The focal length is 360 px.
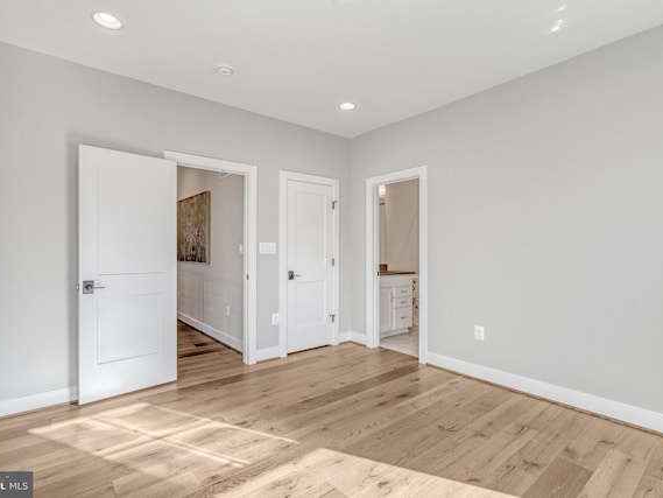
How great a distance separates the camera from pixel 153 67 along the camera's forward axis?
2.86 m

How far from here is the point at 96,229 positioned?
9.05 feet

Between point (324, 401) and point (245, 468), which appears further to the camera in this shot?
point (324, 401)

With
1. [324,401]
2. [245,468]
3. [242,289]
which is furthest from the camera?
[242,289]

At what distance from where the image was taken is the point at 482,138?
10.9 feet

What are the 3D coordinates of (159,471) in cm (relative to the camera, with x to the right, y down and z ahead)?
(-93, 120, 190)

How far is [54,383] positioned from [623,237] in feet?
14.2

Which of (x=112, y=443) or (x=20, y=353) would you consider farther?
(x=20, y=353)

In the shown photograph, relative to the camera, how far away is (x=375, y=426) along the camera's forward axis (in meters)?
2.42

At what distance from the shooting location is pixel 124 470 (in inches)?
75.2

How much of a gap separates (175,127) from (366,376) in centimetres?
294

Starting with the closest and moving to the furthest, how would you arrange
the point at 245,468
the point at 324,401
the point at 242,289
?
1. the point at 245,468
2. the point at 324,401
3. the point at 242,289

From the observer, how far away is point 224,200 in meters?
4.55

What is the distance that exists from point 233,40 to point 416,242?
5.36 meters

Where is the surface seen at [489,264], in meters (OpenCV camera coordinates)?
(1.44, 0.14, 3.27)

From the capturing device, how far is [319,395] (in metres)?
2.93

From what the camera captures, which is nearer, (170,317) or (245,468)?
(245,468)

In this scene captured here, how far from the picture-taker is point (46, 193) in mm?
2663

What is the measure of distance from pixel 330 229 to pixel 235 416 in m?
2.52

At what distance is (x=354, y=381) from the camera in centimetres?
324

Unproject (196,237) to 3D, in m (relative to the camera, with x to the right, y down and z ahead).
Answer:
(-2.02, -0.17, 5.28)

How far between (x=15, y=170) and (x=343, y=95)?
2.71 m

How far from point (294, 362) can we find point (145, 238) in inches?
76.8
